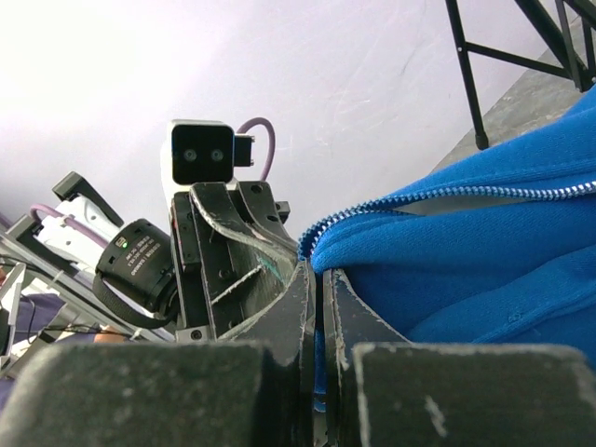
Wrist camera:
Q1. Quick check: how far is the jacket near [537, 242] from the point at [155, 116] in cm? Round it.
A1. 68cm

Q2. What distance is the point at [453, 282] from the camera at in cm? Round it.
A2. 15cm

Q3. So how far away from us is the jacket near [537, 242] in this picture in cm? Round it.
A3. 15cm

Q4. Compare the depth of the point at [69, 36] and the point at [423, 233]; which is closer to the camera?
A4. the point at [423, 233]

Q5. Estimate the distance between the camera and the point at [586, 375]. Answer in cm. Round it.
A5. 3cm

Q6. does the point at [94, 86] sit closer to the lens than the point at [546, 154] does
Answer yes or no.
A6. no

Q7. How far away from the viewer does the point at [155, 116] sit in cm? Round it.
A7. 71cm

